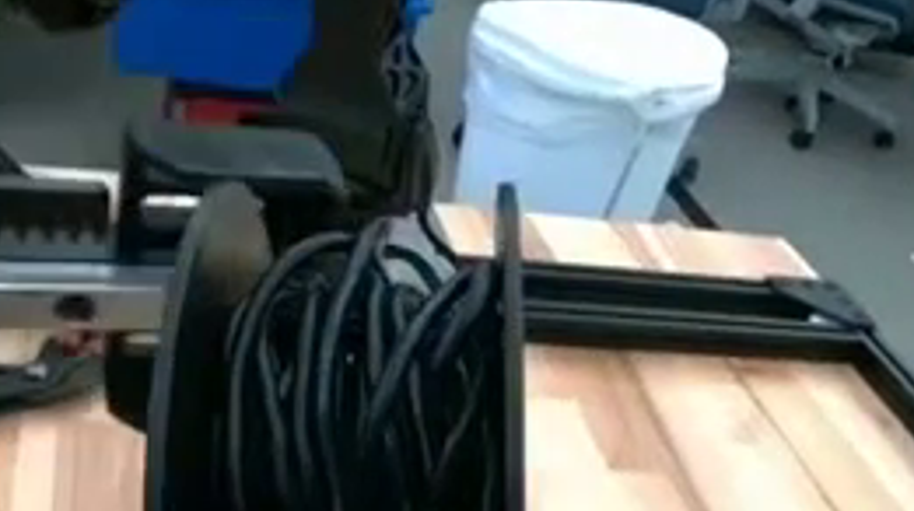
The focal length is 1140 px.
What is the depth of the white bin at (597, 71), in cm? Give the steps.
Real span ≈ 38.1 cm
Edges: (468, 96), (698, 118)
Apparent span = sqrt((698 - 468)^2 + (118 - 96)^2) = 231 px
Depth = focal length * real span / apparent span = 1140 * 38.1 / 231 = 188.0 cm
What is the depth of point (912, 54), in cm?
427.3
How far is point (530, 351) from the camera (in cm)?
70.9
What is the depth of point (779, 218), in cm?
302.5
